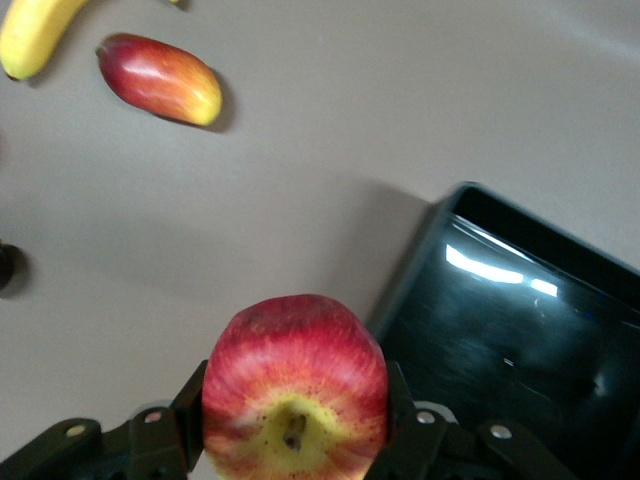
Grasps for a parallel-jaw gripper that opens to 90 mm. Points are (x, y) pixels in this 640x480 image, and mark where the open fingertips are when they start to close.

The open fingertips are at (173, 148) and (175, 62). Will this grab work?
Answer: No

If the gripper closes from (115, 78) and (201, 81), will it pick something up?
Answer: No

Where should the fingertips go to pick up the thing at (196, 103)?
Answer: [[153, 125], [172, 38]]

